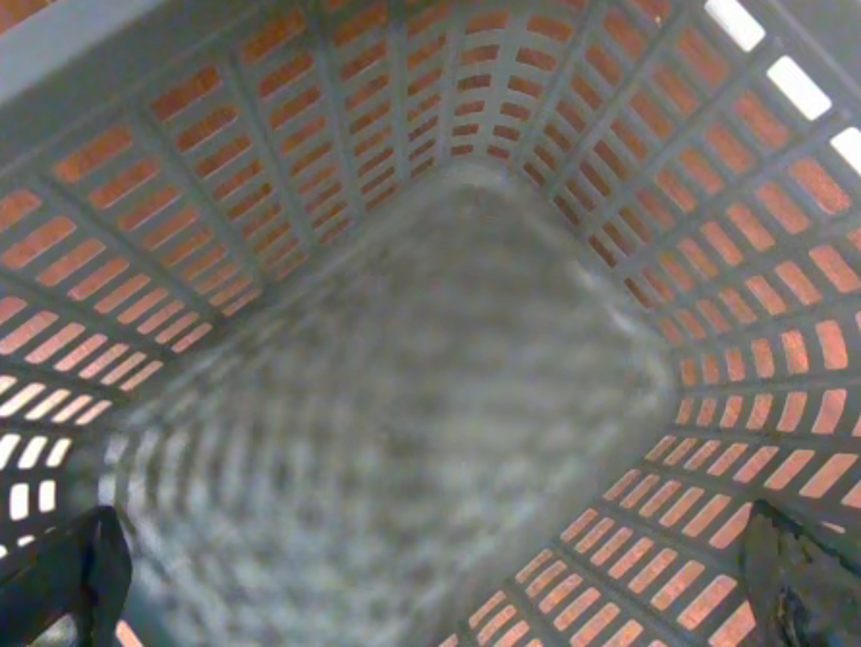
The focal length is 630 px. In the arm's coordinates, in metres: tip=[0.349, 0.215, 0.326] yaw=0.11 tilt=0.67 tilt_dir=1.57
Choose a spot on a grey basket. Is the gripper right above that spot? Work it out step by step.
Grey basket: at (336, 259)
Where the gripper would land: (396, 471)
Offset right in the picture ≈ -0.042 m
Offset up in the picture ≈ 0.136 m
Picture right, in the arm's axes = (cos(yaw), sin(yaw)) = (cos(0.11), sin(0.11)) = (0.994, 0.110)
Picture up, in the arm's axes = (-sin(yaw), cos(yaw)) = (-0.110, 0.994)
Move = offset right × picture right + offset up × picture up = -0.042 × (0.994, 0.110) + 0.136 × (-0.110, 0.994) = (-0.057, 0.131) m
New position = tip + move = (0.349, 0.215) + (-0.057, 0.131) = (0.292, 0.346) m
Length of the move = √((-0.057)² + 0.131²) = 0.143 m
Lined up (within 0.02 m)? 0.143 ≥ 0.02, so no
